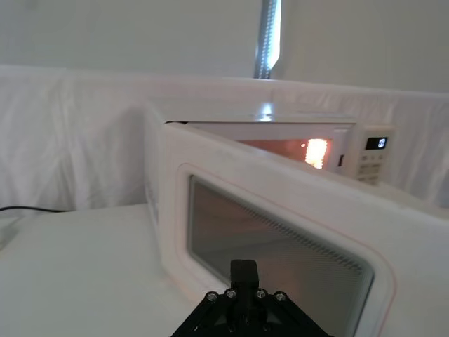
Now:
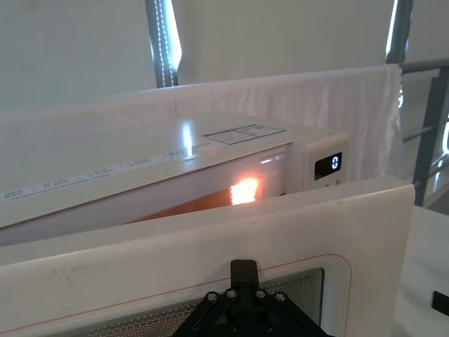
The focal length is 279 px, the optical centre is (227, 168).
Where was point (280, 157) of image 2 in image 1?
[346, 131]
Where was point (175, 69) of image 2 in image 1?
[270, 68]
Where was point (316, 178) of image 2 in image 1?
[366, 149]
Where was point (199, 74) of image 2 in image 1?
[287, 74]
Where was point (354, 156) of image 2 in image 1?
[407, 171]
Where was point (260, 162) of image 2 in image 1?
[333, 130]
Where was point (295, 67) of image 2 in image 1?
[369, 82]
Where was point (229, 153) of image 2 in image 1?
[316, 120]
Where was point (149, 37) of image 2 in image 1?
[257, 40]
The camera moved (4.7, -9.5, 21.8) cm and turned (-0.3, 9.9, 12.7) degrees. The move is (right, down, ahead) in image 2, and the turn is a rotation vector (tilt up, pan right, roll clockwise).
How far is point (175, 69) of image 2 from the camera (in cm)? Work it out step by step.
Same point in image 1: (270, 68)
Lens distortion: small
Corrected for the turn = (270, 68) rotated by (0.3, -9.9, -12.7) degrees = (199, 65)
Parallax in x = 199 − 175 = 24 px
Pixels from centre = 199 − 227 = -28 px
Depth = (focal length × move right − pixels from centre × move ahead) / parallax = (279 × 4.7 − (-28) × 21.8) / 24 = (1311.3 − (-610.4)) / 24 = 1921.7 / 24 = 80.1 cm
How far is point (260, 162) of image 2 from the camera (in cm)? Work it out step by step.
Same point in image 1: (333, 130)
Lens distortion: small
Corrected for the turn = (333, 130) rotated by (0.3, -9.9, -12.7) degrees = (271, 114)
Parallax in y = 114 − 162 = -48 px
Pixels from centre = 114 − 168 = -54 px
Depth = (focal length × move down − pixels from centre × move ahead) / parallax = (279 × (-9.5) − (-54) × 21.8) / (-48) = (-2650.5 − (-1177.2)) / (-48) = -1473.3 / (-48) = 30.7 cm
